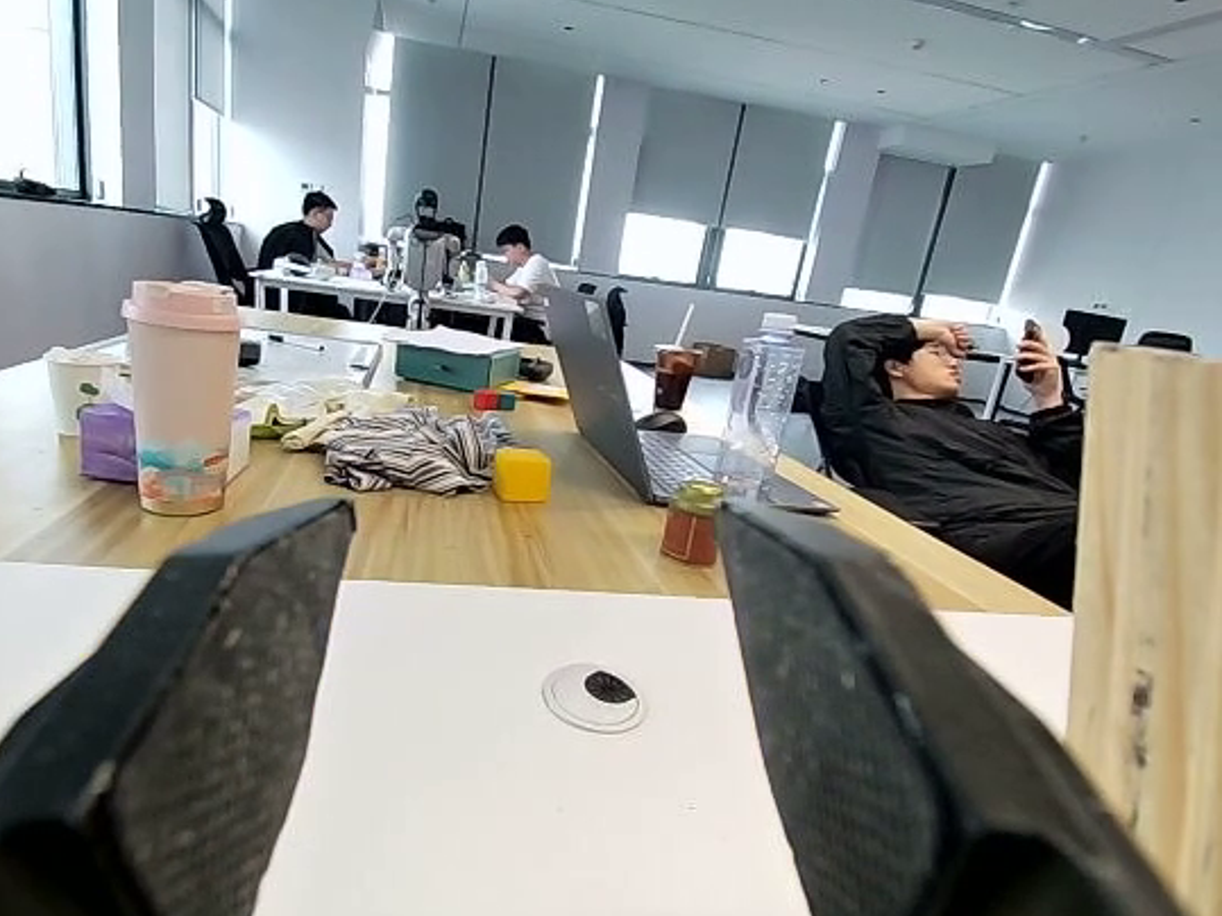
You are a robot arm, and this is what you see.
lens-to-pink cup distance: 49.8 centimetres
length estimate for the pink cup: 17.5 centimetres
